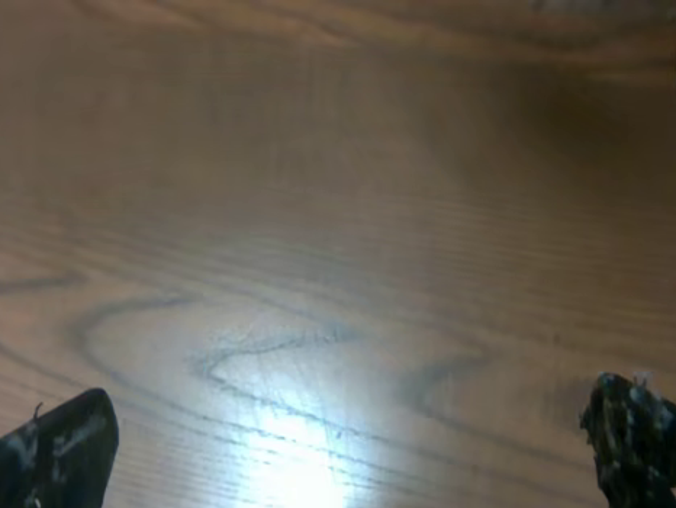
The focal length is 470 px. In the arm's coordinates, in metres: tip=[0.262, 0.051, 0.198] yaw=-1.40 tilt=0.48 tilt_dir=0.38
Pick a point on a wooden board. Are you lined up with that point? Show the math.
Wooden board: at (334, 237)
Going straight down, the gripper lands at: (374, 326)
Error right in the image: about -0.026 m
Error up in the image: about 0.057 m
Image right, in the arm's axes = (cos(yaw), sin(yaw)) = (cos(-1.40), sin(-1.40)) = (0.170, -0.985)
Image up, in the arm's axes = (-sin(yaw), cos(yaw)) = (0.985, 0.170)
Move = error right * image right + error up * image up = -0.026 * (0.170, -0.985) + 0.057 * (0.985, 0.170) = (0.052, 0.035) m
Goal = tip + move = (0.262, 0.051) + (0.052, 0.035) = (0.314, 0.086) m
Distance to move = sqrt(0.052^2 + 0.035^2) = 0.063 m
Lined up (within 0.02 m)? 0.063 >= 0.02, so no
